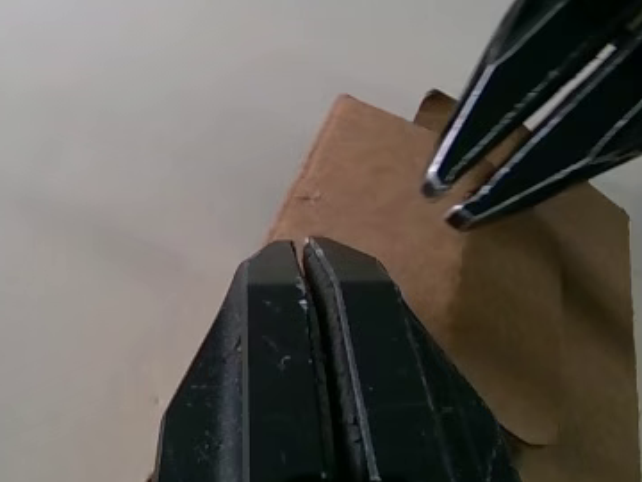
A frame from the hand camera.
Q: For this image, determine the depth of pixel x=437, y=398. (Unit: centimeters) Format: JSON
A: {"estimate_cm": 6.6}
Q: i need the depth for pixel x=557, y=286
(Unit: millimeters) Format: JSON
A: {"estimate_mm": 124}
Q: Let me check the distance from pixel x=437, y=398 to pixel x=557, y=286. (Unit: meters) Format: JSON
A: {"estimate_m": 0.065}
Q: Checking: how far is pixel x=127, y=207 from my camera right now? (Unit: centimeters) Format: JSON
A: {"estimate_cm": 19.5}
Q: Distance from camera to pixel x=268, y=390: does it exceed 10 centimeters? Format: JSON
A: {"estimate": false}
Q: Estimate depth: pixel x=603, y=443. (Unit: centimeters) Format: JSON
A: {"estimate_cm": 11.2}
